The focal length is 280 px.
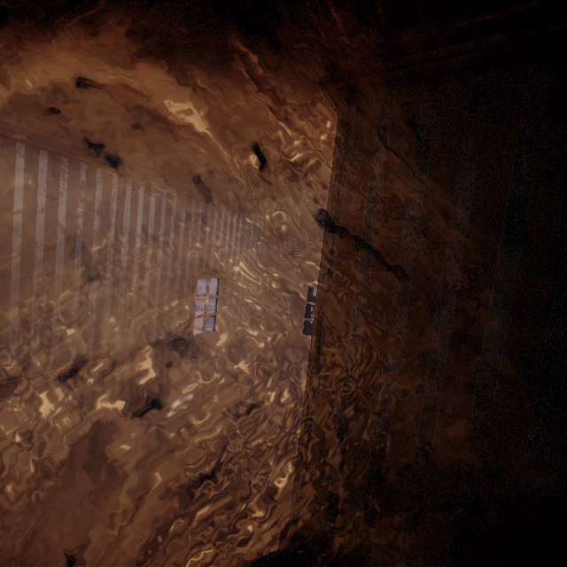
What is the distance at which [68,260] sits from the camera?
13.0 ft

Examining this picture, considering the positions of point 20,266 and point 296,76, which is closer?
point 296,76

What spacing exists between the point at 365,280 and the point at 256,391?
4.82 m

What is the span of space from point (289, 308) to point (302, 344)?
988 mm

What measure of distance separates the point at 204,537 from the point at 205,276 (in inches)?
177

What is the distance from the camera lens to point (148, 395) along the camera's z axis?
5.18m

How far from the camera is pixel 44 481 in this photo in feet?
10.3

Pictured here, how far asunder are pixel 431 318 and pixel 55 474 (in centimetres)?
430

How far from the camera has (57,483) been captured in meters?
3.12

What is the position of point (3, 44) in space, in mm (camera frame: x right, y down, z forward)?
(-1916, -1632, 1938)

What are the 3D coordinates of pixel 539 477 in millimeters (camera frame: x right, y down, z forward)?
(1173, 892, 1301)

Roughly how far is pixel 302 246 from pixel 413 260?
19.3ft

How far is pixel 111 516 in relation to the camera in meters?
2.82

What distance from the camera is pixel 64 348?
405cm

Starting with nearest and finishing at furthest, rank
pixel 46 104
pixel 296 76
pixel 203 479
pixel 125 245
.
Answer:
1. pixel 296 76
2. pixel 46 104
3. pixel 203 479
4. pixel 125 245

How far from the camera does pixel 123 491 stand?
3.12m

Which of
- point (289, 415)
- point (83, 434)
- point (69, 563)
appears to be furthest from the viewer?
point (289, 415)

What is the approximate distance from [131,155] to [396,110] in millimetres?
3801

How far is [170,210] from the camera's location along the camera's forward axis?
5262mm

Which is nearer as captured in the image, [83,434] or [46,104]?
[46,104]

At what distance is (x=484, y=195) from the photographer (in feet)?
4.56

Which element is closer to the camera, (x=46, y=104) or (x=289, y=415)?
(x=46, y=104)

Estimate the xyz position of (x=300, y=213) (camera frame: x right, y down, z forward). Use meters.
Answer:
(0.44, -1.77, 7.22)
